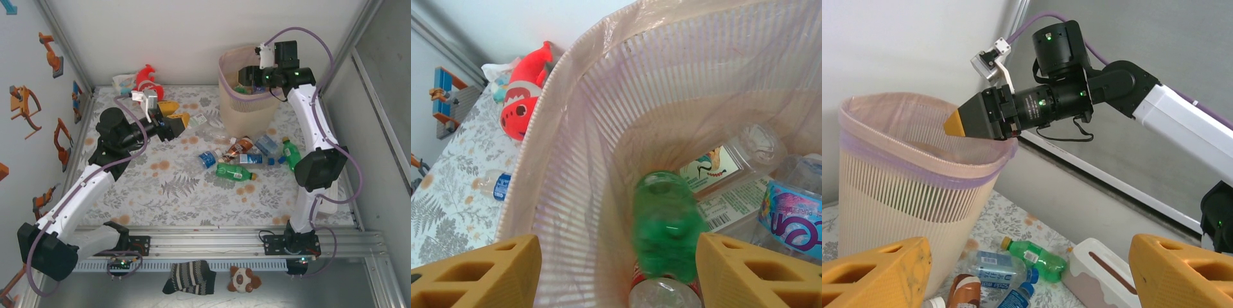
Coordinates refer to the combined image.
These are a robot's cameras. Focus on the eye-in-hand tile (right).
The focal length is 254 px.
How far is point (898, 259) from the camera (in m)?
0.073
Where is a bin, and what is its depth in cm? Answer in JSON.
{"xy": [899, 192], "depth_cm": 32.8}
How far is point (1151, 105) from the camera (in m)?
0.316
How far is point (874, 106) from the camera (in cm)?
41.4
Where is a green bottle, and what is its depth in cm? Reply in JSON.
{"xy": [1039, 258], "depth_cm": 58.2}
